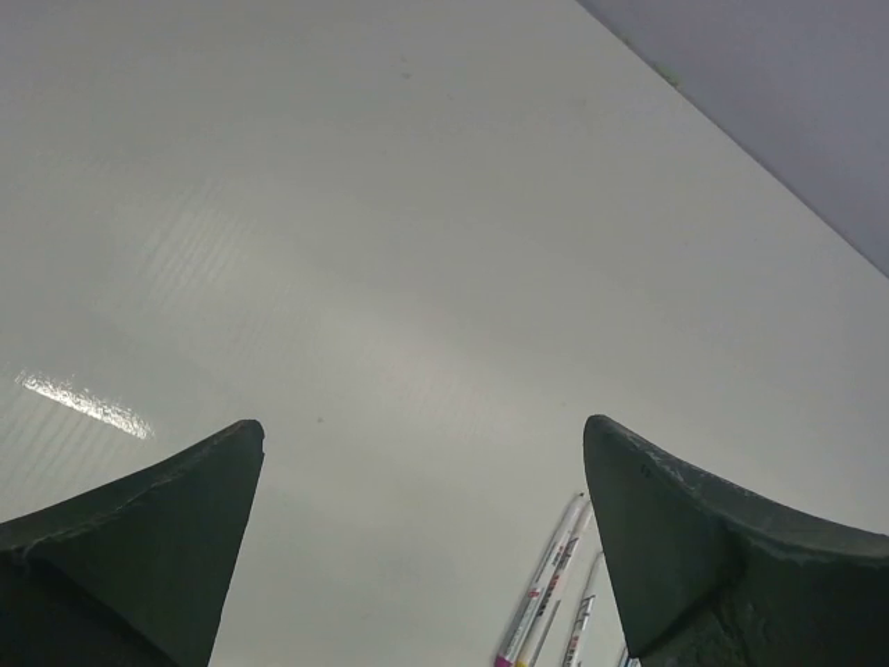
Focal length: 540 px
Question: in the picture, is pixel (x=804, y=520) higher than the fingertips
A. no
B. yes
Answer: A

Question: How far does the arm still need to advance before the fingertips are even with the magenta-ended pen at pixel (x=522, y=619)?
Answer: 2.1 cm

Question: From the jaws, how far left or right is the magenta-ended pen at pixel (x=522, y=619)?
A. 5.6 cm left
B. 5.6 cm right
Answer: B

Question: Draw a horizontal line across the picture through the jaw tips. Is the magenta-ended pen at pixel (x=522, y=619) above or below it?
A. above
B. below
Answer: B

